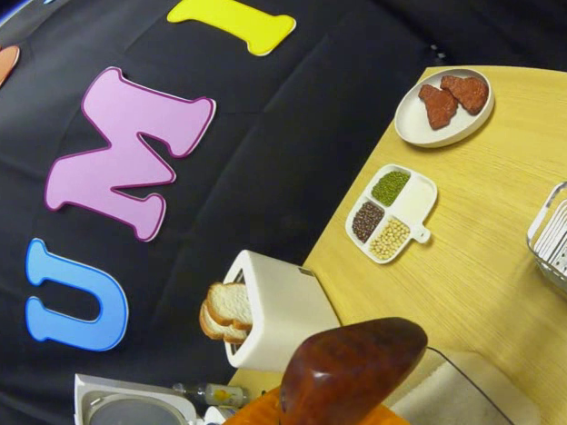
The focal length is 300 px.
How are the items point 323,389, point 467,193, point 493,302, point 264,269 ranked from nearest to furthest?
point 323,389, point 493,302, point 467,193, point 264,269

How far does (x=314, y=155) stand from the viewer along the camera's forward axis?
661 mm

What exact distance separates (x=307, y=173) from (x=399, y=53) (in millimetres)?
503

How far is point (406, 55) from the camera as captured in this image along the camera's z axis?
2.213ft

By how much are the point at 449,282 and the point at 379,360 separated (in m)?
0.304

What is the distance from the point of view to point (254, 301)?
1.263 feet

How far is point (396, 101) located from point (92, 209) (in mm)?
789

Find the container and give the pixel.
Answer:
(467, 404)

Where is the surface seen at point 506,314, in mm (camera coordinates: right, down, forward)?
(235, 112, 221)

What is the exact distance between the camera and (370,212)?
49.2 cm

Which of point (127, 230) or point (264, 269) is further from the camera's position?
point (127, 230)

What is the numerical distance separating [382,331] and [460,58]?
0.965 m

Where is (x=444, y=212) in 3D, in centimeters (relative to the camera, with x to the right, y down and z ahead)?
(22.3, -0.7, 36.3)

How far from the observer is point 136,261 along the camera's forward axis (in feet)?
1.910

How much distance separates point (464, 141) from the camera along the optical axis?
373 mm

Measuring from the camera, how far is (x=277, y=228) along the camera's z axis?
66.9 centimetres

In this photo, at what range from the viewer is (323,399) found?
0.064 m

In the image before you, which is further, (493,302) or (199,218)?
(199,218)
